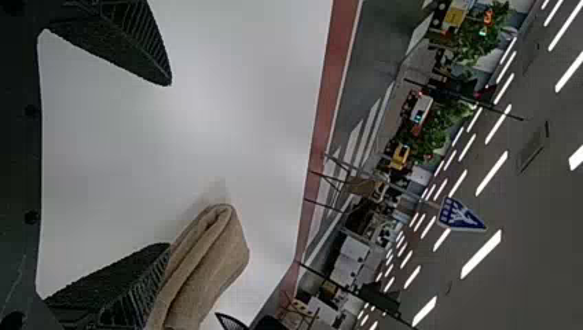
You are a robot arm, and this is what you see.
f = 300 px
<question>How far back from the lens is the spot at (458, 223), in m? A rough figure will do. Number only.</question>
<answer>3.10</answer>
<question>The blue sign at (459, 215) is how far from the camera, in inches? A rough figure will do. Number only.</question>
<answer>126</answer>
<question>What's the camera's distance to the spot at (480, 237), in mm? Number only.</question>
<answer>5188</answer>
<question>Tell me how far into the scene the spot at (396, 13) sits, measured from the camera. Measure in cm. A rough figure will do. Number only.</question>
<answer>401</answer>
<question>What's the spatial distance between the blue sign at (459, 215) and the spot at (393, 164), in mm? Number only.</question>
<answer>5171</answer>
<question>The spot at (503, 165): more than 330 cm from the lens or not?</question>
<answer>Yes</answer>
